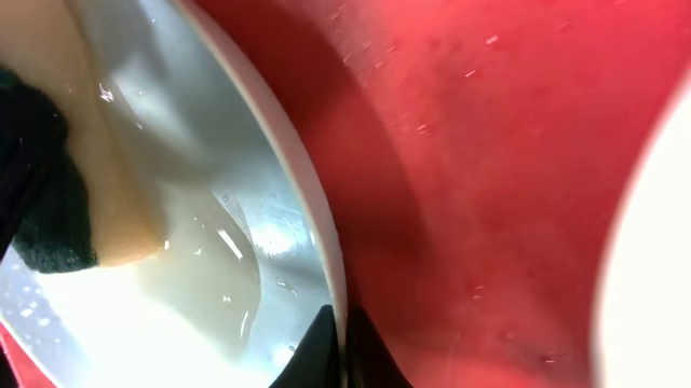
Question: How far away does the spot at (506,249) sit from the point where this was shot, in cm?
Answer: Approx. 7.6 centimetres

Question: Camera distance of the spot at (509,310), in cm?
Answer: Approx. 8.0 centimetres

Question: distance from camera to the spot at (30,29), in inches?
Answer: Approx. 3.7 inches

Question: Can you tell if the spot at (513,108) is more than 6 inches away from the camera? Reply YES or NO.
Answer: NO

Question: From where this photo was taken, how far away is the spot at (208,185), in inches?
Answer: Approx. 4.0 inches

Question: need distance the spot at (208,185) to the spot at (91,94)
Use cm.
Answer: Approx. 4.4 centimetres

